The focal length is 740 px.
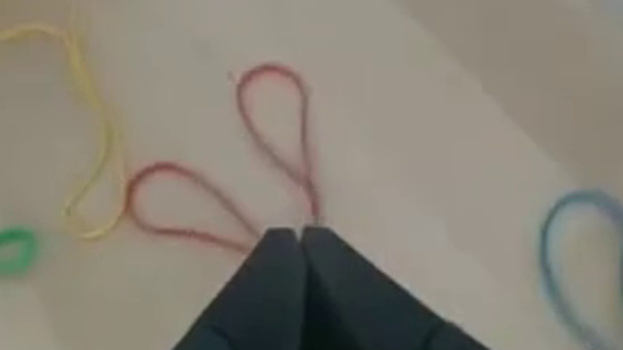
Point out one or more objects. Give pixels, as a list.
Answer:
- red band (237, 221)

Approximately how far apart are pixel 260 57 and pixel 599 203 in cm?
13.9

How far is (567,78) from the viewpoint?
11.56 inches

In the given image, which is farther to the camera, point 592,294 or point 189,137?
point 189,137

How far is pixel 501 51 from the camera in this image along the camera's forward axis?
0.981 ft

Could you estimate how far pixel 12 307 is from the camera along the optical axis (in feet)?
0.917

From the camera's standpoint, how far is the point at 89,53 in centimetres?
31.0

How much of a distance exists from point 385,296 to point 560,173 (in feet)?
0.709

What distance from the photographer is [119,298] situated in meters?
0.278

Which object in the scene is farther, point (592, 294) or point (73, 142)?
point (73, 142)

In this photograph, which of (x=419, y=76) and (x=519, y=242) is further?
(x=419, y=76)

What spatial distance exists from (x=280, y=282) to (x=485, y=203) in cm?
20.7

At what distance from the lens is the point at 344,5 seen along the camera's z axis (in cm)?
30.9

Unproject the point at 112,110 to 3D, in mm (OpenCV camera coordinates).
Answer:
(-84, -27, 302)

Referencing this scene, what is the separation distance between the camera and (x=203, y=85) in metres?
0.302

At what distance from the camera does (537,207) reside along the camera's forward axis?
0.280 meters

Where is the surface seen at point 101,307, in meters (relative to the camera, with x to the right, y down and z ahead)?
(-0.081, 0.051, 0.278)

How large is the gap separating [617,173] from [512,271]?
2.09 inches
